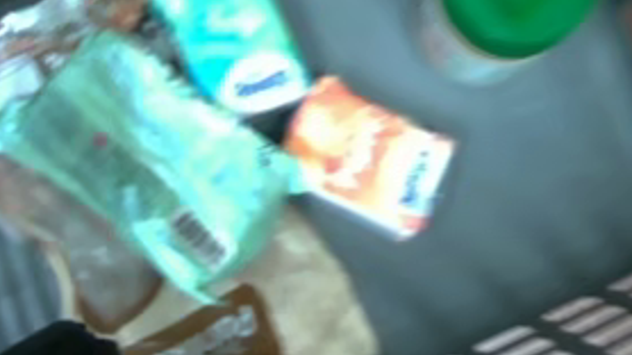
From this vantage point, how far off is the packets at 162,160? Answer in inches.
12.5 inches.
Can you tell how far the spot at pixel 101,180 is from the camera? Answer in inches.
12.2 inches.
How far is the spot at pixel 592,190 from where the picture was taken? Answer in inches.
14.8 inches.
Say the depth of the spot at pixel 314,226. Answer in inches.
14.5 inches.
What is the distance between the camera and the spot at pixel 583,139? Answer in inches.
14.9 inches.
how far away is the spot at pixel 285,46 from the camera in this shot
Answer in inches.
13.7 inches.
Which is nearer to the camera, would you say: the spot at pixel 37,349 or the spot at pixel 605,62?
The spot at pixel 37,349.
